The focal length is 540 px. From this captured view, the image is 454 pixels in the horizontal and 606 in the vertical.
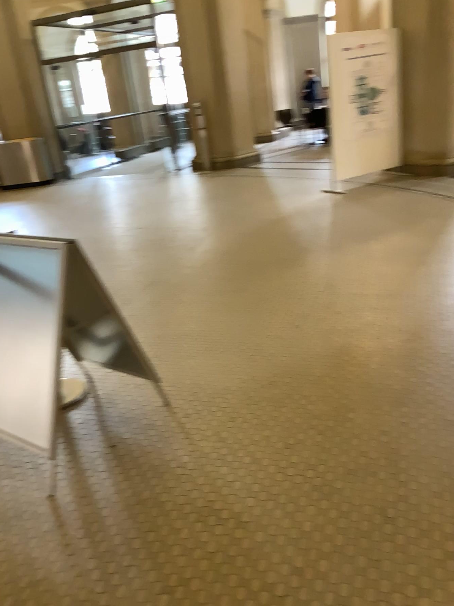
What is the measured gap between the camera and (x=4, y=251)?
2.40 meters

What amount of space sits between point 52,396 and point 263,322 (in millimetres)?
1699

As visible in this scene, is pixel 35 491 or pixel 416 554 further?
pixel 35 491

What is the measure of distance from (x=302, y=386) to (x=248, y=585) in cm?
122

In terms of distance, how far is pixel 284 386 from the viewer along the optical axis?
2.85 metres

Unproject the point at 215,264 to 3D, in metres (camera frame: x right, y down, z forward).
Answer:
(-0.10, -0.35, 4.89)

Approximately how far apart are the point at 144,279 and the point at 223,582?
10.5ft

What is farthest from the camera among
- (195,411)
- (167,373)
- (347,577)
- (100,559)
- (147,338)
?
(147,338)

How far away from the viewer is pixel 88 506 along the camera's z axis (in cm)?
218

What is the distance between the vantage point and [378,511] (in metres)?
1.96

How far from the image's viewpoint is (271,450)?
7.76ft

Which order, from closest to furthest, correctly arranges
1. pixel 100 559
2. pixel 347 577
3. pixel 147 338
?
pixel 347 577 < pixel 100 559 < pixel 147 338

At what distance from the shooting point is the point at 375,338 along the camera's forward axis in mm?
3226

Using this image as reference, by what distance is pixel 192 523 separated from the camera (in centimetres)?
202

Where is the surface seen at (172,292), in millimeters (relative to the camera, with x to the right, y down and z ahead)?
(-441, -86, 4343)

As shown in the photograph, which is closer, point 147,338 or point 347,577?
point 347,577

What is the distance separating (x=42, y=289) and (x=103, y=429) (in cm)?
80

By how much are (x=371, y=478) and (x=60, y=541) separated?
121cm

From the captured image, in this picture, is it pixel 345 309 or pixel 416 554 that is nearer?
pixel 416 554

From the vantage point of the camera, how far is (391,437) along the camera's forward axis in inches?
92.6

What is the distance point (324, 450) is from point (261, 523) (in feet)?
1.60

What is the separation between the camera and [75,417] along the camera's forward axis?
277 cm

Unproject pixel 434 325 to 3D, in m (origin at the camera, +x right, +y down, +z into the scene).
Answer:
(1.28, 0.14, 3.31)
